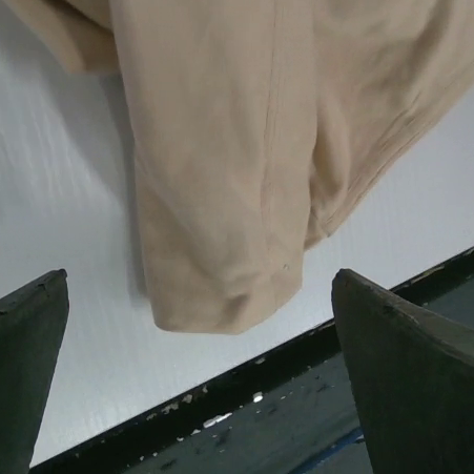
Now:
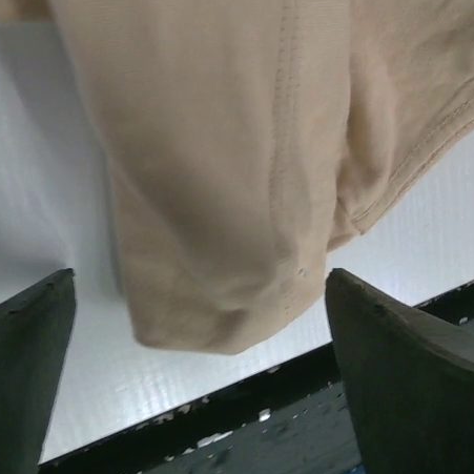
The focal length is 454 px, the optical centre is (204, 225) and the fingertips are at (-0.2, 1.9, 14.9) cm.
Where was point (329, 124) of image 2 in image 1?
[303, 147]
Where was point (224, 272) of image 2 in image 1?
[228, 266]
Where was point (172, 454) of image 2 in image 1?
[183, 435]
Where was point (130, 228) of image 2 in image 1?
[153, 232]
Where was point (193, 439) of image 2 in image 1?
[200, 421]
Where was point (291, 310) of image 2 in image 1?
[280, 297]
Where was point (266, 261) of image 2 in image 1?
[260, 256]
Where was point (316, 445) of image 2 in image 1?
[301, 423]
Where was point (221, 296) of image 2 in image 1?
[226, 286]
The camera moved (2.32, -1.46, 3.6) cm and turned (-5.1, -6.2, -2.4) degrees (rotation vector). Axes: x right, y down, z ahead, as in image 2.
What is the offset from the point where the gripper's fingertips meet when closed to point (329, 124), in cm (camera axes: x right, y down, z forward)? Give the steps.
In image 1: (303, 147)
Lens distortion: small
With the camera's turn undone = (303, 147) rotated by (5.1, 6.2, 2.4) degrees = (363, 107)
Parallax in x = 363 - 329 = 34 px
Pixels from centre = 363 - 204 = 159 px
Depth = (focal length × move right - pixels from centre × move ahead) / parallax = (454 × 2.32 - 159 × 3.6) / 34 = (1053.28 - 572.4) / 34 = 480.88 / 34 = 14.1 cm
Right of the camera = (x - centre x) × depth / focal length = (329 - 204) × 14.1 / 454 = 3.9 cm
Down from the camera = (y - centre y) × depth / focal length = (124 - 225) × 14.1 / 454 = -3.1 cm
From the fingertips = (right, down, depth) - fingertips = (3.9, -3.1, 14.1) - (-0.2, 1.9, 14.9) = (4.1, -5.0, -0.8) cm
Between the fingers? no
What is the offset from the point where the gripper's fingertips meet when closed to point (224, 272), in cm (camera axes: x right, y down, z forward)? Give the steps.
In image 1: (228, 266)
Lens distortion: small
With the camera's turn undone = (228, 266) rotated by (5.1, 6.2, 2.4) degrees = (277, 228)
Parallax in x = 277 - 224 = 53 px
Pixels from centre = 277 - 204 = 73 px
Depth = (focal length × move right - pixels from centre × move ahead) / parallax = (454 × 2.32 - 73 × 3.6) / 53 = (1053.28 - 262.8) / 53 = 790.48 / 53 = 14.9 cm
Right of the camera = (x - centre x) × depth / focal length = (224 - 204) × 14.9 / 454 = 0.7 cm
Down from the camera = (y - centre y) × depth / focal length = (272 - 225) × 14.9 / 454 = 1.5 cm
From the fingertips = (right, down, depth) - fingertips = (0.7, 1.5, 14.9) - (-0.2, 1.9, 14.9) = (0.9, -0.4, 0.0) cm
Between the fingers? yes
